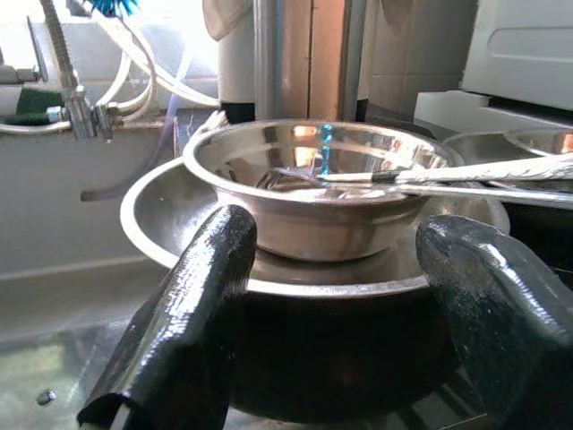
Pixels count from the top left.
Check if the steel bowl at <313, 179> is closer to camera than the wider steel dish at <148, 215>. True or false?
false
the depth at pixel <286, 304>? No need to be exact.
11 cm
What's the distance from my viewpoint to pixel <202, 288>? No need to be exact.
6 cm
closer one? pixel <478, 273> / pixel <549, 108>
pixel <478, 273>
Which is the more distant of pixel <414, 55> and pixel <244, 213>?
pixel <414, 55>
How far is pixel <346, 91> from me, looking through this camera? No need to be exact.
36 cm
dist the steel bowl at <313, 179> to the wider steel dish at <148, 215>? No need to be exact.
9 cm
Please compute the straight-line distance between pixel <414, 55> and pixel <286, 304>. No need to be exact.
65 cm
